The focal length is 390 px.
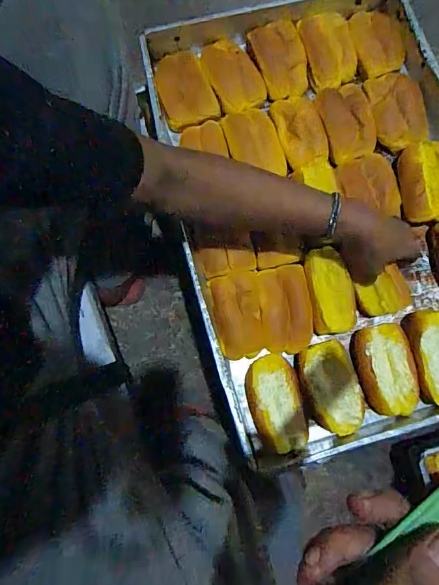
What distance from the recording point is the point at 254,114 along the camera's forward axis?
0.58 metres

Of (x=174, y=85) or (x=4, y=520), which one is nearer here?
(x=4, y=520)

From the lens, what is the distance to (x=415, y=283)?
0.55m

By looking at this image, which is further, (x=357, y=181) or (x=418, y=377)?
(x=357, y=181)

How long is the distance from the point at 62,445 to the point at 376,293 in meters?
0.41

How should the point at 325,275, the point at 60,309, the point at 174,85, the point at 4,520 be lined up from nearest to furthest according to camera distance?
the point at 4,520, the point at 60,309, the point at 325,275, the point at 174,85

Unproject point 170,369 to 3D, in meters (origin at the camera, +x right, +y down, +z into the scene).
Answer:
(-0.088, 0.144, 0.739)

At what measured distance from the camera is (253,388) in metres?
0.49

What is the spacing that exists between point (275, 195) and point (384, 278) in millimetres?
197

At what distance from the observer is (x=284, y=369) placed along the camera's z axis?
0.50 m

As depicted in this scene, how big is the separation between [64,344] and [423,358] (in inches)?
17.37

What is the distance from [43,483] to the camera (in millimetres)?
369

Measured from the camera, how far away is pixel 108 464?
15.31 inches

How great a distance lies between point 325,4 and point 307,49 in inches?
2.59

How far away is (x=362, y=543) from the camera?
181 mm

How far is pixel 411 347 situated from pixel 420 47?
1.470ft

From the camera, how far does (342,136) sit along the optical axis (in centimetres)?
56.3

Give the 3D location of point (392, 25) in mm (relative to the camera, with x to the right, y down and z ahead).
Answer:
(273, -420, 583)

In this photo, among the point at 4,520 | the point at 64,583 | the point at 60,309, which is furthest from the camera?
the point at 60,309

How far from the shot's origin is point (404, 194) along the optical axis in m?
0.54

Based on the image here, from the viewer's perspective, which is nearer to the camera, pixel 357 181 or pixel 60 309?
pixel 60 309

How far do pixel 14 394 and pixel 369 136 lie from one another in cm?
56.3

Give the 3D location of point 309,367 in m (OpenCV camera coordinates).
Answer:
(0.117, 0.095, 0.495)
